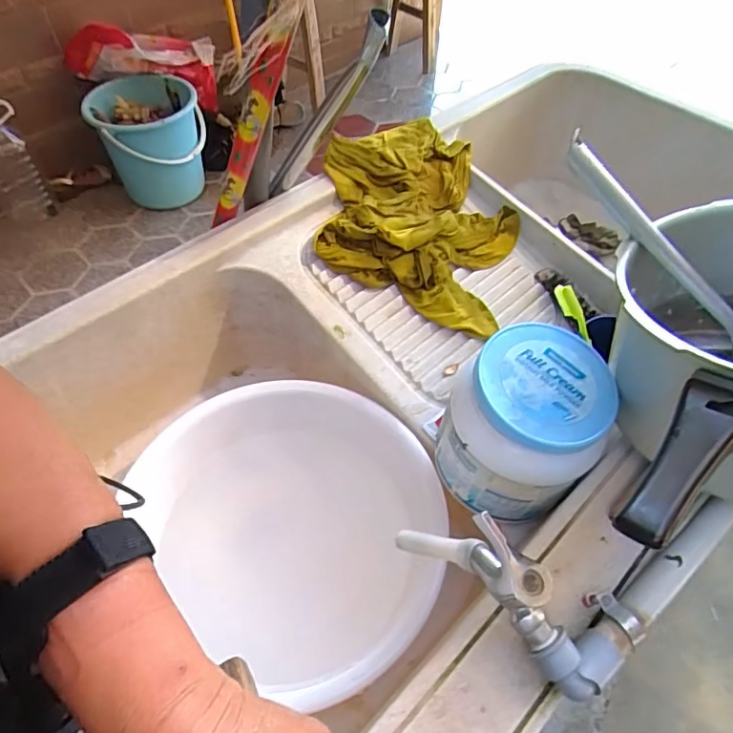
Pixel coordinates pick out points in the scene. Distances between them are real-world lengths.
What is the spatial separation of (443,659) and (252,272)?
46.8cm

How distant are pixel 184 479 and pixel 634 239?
0.556 m

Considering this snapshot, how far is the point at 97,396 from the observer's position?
2.040 ft

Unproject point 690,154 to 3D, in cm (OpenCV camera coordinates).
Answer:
(54.9, -36.0, 91.3)

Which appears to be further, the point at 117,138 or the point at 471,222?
the point at 117,138

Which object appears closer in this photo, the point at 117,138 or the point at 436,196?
the point at 436,196

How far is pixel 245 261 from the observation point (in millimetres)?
654

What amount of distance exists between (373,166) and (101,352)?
41.7 centimetres

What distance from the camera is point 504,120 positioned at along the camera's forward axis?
34.36 inches

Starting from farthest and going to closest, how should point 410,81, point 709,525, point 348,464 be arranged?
point 410,81, point 348,464, point 709,525

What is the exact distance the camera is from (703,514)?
1.406 feet

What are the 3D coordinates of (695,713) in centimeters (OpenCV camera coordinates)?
(69.7, 73.5, 114.2)

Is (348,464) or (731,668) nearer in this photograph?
(348,464)

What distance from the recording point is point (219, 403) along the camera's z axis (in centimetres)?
63.6

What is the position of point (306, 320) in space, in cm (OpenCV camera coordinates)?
(-7.3, -5.7, 66.2)

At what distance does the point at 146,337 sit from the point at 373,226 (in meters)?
0.300

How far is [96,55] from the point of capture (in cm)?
166.8

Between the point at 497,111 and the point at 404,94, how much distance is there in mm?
1730

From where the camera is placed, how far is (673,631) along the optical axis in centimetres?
129.0

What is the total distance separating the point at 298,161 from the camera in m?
0.662

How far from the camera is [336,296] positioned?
66.2 cm

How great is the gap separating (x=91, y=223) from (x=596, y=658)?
74.85 inches

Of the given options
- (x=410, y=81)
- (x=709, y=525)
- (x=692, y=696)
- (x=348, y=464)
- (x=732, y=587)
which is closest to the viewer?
(x=709, y=525)
